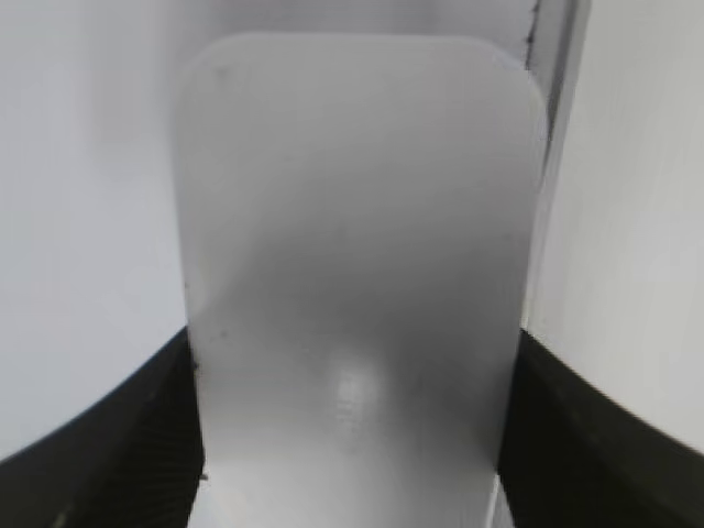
What's the z-distance of point (517, 393) from the camera? -> 97 millimetres
Can you tell how far point (239, 292) is from the camera? -> 106 millimetres
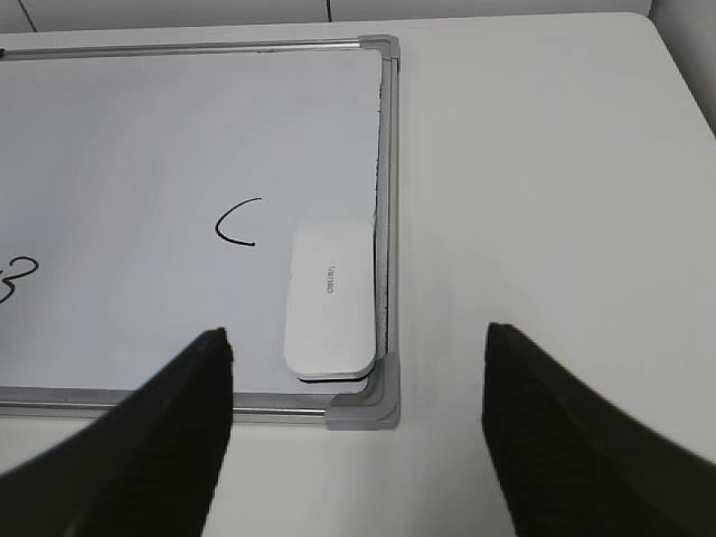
What's the z-distance of point (544, 501) from the camera? -> 88 millimetres
Can you tell how far point (228, 471) is from the camera? -> 334 millimetres
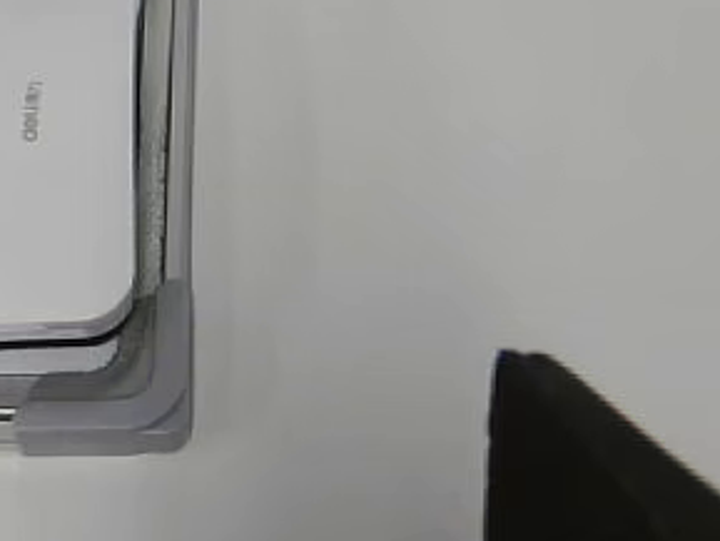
What's the z-distance of point (190, 76) from the camera? -> 396 millimetres
Can you tell how far point (247, 342) is from the camera? -> 348 millimetres
